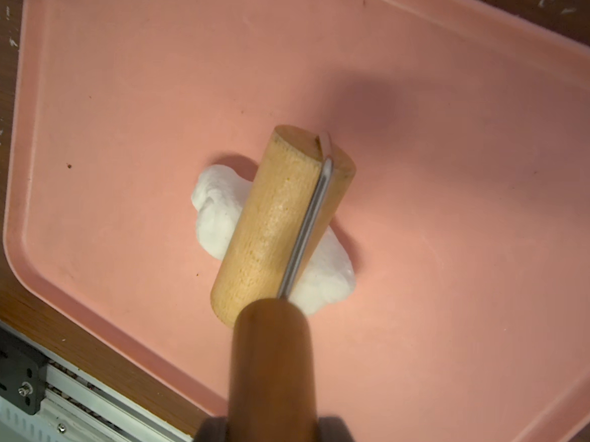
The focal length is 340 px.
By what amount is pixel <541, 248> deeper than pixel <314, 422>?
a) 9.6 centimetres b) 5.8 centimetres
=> a)
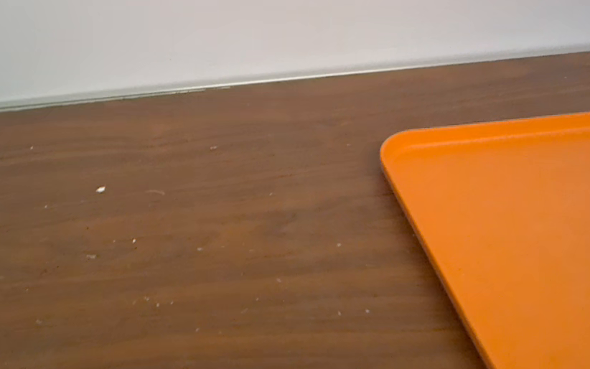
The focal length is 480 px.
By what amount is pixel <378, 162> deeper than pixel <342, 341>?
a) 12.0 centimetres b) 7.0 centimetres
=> a)
